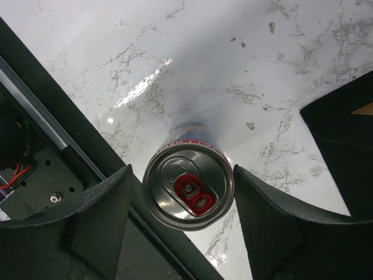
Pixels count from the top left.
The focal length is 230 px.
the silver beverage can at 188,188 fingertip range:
2.0 centimetres
